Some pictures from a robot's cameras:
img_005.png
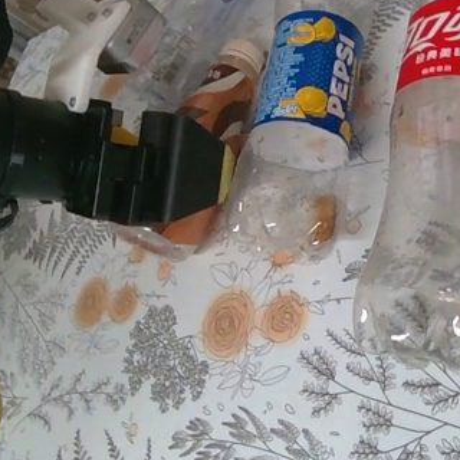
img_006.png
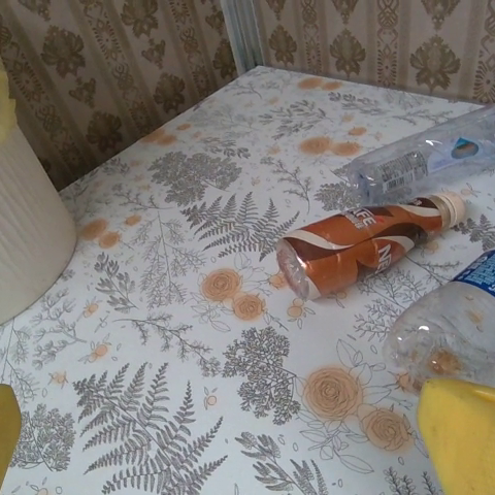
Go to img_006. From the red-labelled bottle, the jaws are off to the left as seen in the photo.
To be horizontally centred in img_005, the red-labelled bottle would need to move left.
